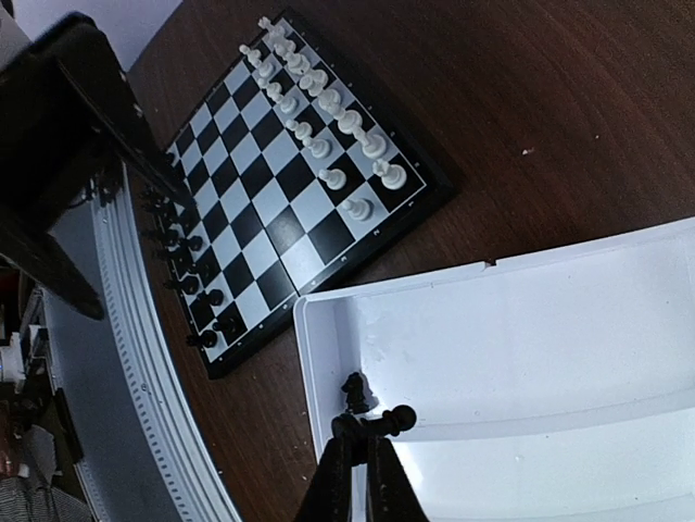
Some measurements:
The camera is separated from the spot at x=437, y=227 by 254 millimetres.
Of the spot at x=603, y=38 and the spot at x=356, y=51, the one with the larger depth is the spot at x=356, y=51.
The spot at x=539, y=30 is at a depth of 223 millimetres.
The spot at x=387, y=133 sits 260 millimetres from the camera.
The distance separating the spot at x=539, y=30 and the spot at x=356, y=51 is roughly 161 millimetres.
In camera coordinates, the spot at x=463, y=140 has a depth of 249 millimetres.
